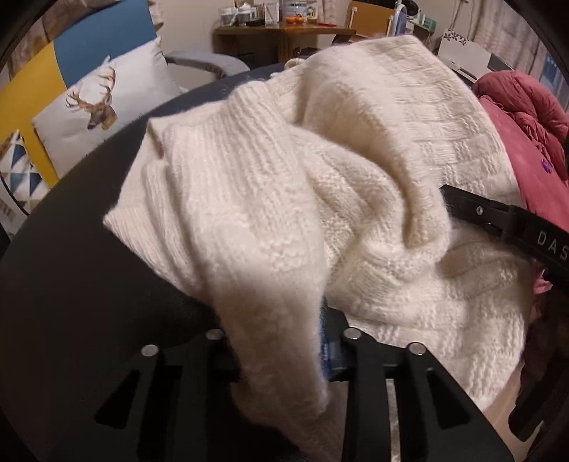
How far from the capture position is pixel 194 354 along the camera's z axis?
0.073m

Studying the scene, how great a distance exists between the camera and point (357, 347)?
76mm

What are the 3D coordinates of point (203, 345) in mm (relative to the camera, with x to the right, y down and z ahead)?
(-32, 44, 79)

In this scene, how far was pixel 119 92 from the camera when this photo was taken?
42.7 cm

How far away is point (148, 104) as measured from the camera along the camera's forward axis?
518mm

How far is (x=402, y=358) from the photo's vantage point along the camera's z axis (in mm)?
71

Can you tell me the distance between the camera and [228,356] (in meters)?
0.082

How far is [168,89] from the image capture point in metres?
0.533

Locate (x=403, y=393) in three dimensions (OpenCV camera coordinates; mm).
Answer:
(47, 60, 59)

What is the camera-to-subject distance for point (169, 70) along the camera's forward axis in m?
0.494

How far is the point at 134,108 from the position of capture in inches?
19.33

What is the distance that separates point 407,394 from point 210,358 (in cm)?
7.7

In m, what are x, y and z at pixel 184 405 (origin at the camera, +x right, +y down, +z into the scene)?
(-0.029, 0.051, 0.048)
